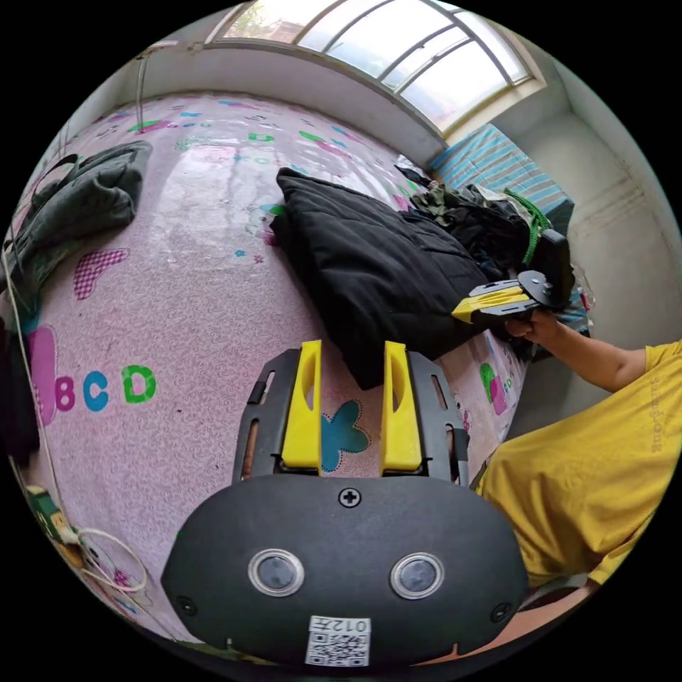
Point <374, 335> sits 244 mm from the camera.
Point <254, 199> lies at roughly 333 mm from the camera.
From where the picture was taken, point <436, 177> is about 1791 mm away.
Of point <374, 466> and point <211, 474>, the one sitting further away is point <374, 466>.
